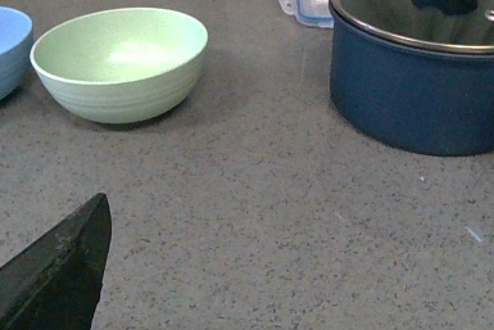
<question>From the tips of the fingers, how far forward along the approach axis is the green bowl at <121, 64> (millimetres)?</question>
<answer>319 mm</answer>
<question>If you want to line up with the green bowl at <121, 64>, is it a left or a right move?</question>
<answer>Left</answer>
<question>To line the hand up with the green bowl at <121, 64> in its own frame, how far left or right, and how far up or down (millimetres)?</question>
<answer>Left: 137 mm, down: 130 mm</answer>
